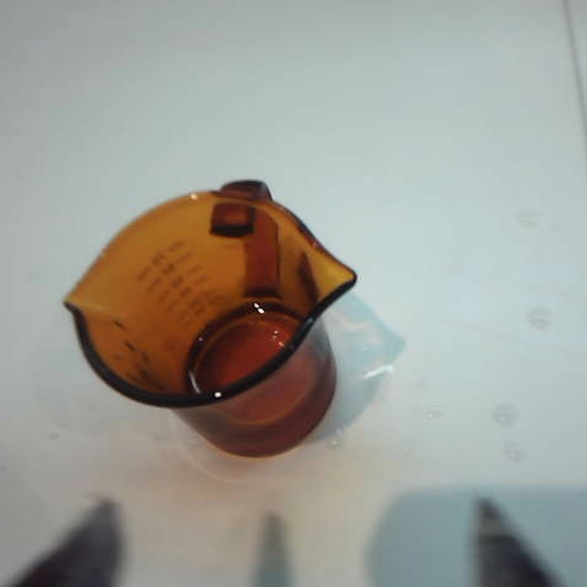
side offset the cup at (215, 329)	Left by 38 millimeters.
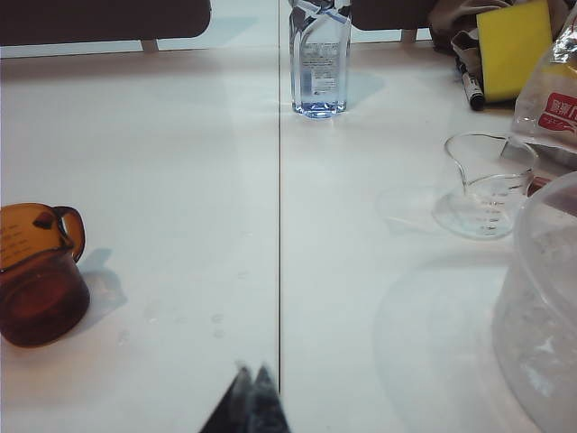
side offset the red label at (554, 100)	Right by 216 millimeters.
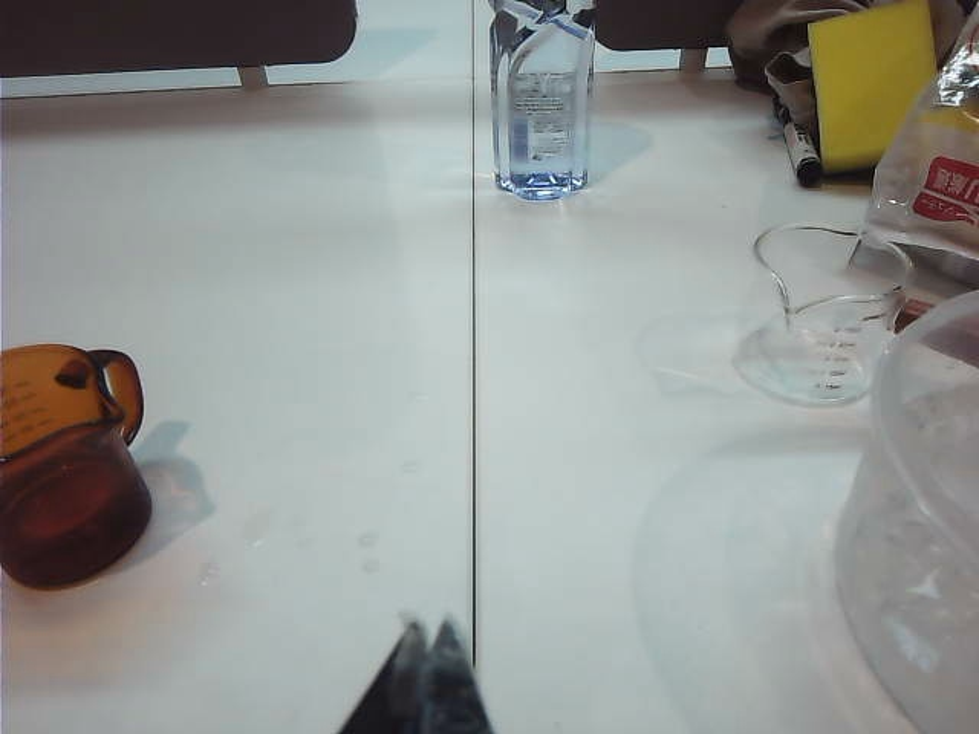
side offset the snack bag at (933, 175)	Right by 215 millimeters.
